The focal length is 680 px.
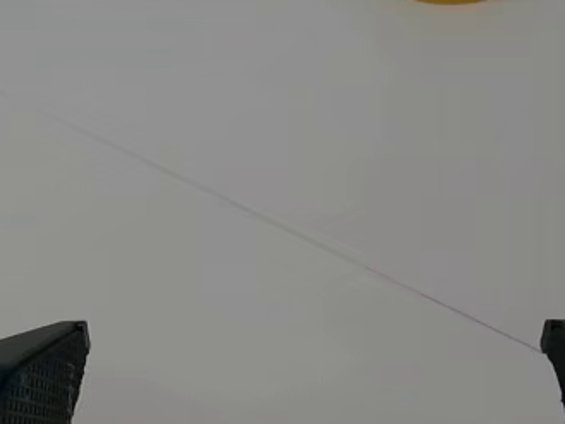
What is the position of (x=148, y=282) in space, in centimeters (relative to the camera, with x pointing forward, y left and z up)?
(30.4, 6.1, -3.2)

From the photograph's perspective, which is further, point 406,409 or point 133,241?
point 133,241

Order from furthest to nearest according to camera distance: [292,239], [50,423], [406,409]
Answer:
[292,239] → [406,409] → [50,423]

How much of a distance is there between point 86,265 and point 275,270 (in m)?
0.089

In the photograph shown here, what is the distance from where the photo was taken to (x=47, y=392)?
8.2 cm

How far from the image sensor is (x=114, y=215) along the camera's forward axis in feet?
1.118

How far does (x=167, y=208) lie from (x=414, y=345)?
14.3cm

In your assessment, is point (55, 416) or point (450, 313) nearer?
point (55, 416)

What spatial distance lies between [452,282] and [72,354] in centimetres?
23.0

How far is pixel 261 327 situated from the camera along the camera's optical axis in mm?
282

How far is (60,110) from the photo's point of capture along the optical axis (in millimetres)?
418

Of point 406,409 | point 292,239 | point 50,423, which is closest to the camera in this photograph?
point 50,423

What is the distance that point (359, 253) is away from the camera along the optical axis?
1.031 ft

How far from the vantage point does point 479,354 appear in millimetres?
268

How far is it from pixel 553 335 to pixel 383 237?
0.724 ft

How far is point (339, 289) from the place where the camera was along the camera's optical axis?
0.297m

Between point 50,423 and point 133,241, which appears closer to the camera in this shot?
point 50,423

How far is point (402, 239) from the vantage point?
0.321 metres

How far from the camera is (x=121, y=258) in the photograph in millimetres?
317

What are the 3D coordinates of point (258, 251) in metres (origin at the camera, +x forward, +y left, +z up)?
(0.317, 0.011, -0.019)

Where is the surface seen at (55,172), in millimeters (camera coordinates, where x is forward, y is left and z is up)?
(370, 124, 21)

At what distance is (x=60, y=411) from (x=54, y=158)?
0.314m

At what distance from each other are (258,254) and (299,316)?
1.66 inches
